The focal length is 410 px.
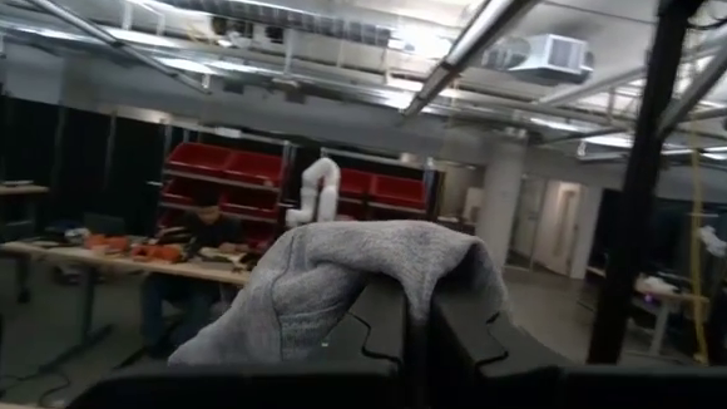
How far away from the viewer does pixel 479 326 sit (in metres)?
0.068

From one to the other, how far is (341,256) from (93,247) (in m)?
3.328

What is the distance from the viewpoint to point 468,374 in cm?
5.9

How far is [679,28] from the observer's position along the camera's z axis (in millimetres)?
487

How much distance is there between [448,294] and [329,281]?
0.033 meters

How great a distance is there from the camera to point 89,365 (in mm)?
2735

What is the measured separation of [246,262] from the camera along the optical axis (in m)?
3.001

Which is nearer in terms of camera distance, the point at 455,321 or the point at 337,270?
the point at 455,321

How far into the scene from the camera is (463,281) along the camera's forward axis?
9.4 cm

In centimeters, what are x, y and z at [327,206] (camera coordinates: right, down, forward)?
(-22.1, 1.3, 257.6)

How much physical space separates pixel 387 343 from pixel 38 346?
3.729 metres

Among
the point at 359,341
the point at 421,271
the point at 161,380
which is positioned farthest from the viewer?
the point at 421,271

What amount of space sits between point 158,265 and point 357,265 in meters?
2.972

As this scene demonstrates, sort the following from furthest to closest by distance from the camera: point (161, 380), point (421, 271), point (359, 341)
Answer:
point (421, 271), point (359, 341), point (161, 380)

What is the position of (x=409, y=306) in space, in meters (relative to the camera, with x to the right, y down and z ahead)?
(0.010, 0.021, 0.084)

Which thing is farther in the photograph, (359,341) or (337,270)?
(337,270)

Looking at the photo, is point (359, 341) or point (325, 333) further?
point (325, 333)

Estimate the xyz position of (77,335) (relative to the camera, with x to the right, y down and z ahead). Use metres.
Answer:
(-2.147, 0.986, 3.087)

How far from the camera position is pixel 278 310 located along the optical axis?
0.349ft

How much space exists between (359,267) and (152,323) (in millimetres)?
3558

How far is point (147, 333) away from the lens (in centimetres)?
313.8

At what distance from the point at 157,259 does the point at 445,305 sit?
124.40 inches

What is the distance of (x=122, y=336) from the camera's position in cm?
320.3
